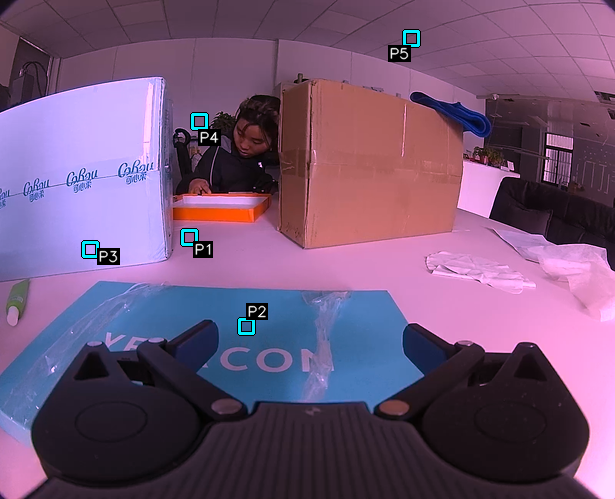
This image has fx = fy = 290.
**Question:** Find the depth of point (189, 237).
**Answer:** 0.47 meters

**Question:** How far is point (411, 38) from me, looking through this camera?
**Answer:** 2.64 meters

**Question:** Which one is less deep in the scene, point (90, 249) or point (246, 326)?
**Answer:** point (246, 326)

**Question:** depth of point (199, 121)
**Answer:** 3.14 meters

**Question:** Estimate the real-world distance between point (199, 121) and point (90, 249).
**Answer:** 3.47 meters

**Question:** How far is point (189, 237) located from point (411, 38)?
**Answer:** 3.74 meters

